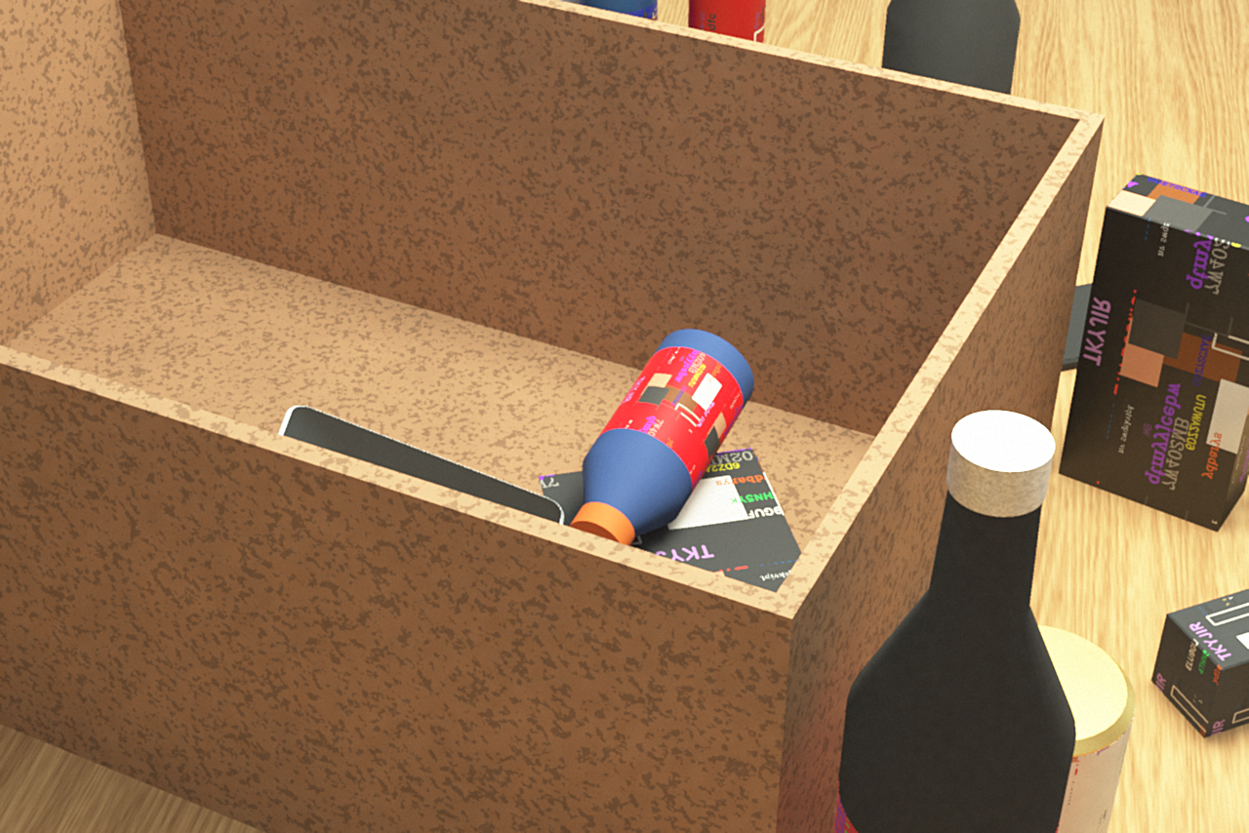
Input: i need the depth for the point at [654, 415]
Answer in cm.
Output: 94.7 centimetres
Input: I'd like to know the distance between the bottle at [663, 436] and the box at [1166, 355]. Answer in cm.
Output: 26.1 centimetres
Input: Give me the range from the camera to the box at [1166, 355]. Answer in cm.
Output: 96.8 centimetres
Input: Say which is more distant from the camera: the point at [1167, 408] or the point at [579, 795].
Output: The point at [1167, 408]
